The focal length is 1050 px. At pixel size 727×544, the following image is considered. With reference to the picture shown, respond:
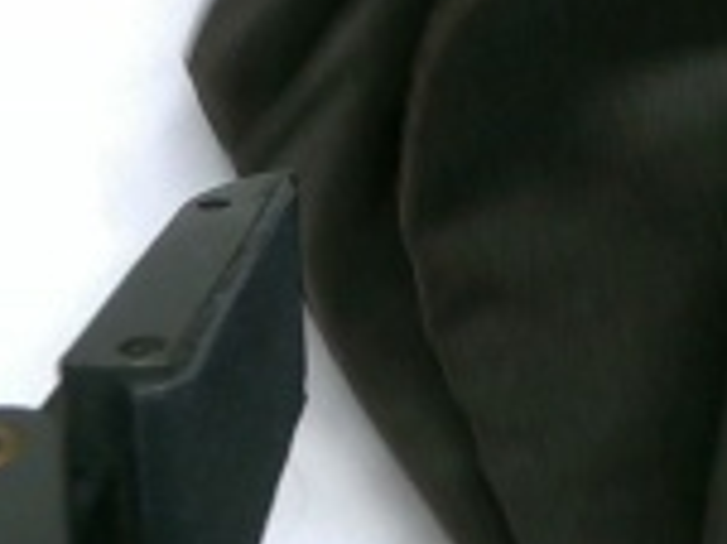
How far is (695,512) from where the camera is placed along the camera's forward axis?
0.168 meters

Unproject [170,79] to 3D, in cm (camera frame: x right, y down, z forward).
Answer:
(-4.0, -4.1, 22.5)

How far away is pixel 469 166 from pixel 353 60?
34 millimetres

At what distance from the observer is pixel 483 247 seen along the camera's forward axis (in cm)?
17.5

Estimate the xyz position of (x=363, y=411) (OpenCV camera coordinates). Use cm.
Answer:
(0.1, 2.6, 20.4)

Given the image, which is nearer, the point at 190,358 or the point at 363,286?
the point at 190,358

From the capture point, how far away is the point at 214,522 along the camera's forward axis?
81 mm

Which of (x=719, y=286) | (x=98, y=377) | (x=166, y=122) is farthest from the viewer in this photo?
(x=166, y=122)

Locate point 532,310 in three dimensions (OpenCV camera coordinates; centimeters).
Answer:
(2.8, 0.6, 17.3)

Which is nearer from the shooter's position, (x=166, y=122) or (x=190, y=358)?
(x=190, y=358)

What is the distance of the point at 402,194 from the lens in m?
0.179

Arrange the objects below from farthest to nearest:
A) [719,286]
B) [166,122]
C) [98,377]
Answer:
1. [166,122]
2. [719,286]
3. [98,377]

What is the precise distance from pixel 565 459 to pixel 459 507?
24 millimetres

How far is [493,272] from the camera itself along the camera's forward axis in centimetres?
17.5

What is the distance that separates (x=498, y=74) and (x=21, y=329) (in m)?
0.101

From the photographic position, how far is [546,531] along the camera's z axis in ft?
0.579

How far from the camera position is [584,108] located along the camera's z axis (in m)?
0.164

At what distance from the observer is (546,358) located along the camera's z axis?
172mm

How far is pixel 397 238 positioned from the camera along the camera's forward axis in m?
0.191

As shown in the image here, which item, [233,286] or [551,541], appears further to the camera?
[551,541]

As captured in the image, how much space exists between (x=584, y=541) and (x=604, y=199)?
5.7cm

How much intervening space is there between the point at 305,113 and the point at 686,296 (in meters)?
0.077

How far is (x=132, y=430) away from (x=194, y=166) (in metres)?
0.150
